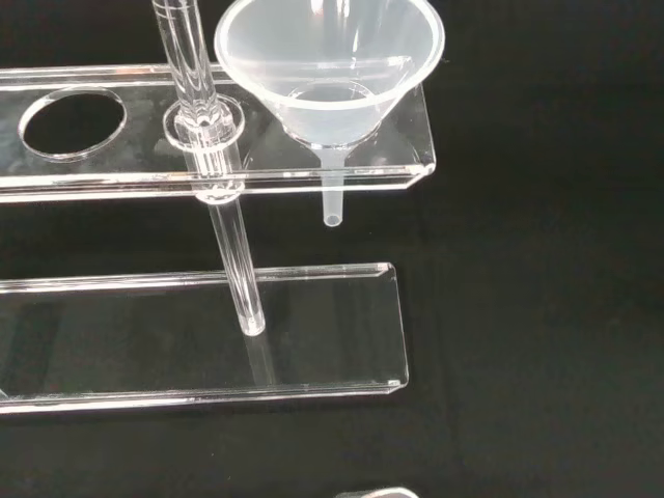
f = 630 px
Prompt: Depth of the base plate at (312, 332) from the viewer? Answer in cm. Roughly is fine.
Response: about 42 cm

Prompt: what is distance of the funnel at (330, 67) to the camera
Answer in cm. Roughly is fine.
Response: about 29 cm

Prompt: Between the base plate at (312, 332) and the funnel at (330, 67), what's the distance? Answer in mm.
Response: about 194 mm

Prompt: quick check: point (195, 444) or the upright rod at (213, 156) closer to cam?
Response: the upright rod at (213, 156)

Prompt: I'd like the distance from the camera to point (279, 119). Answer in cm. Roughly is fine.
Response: about 26 cm

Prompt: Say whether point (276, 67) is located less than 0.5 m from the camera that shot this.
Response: yes

